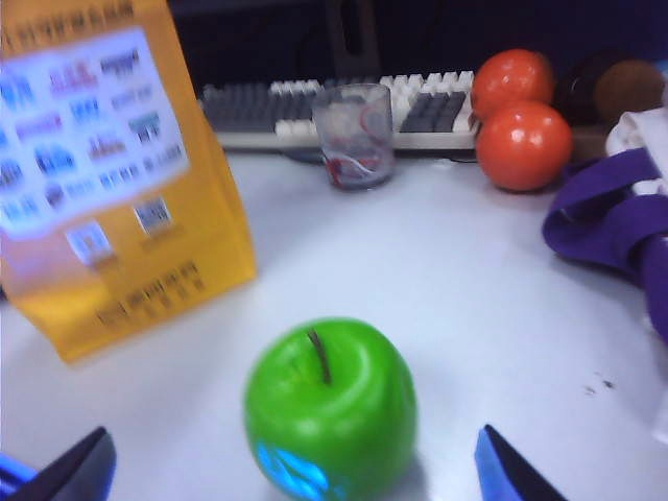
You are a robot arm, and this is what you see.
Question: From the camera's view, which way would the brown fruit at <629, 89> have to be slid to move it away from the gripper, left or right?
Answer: right

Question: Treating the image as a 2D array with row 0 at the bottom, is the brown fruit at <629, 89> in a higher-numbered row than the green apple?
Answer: yes

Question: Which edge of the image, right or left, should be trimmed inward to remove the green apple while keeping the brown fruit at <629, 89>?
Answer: left

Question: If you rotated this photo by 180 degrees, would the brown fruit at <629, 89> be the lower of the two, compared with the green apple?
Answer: yes

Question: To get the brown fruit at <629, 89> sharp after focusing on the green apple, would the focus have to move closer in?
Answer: no

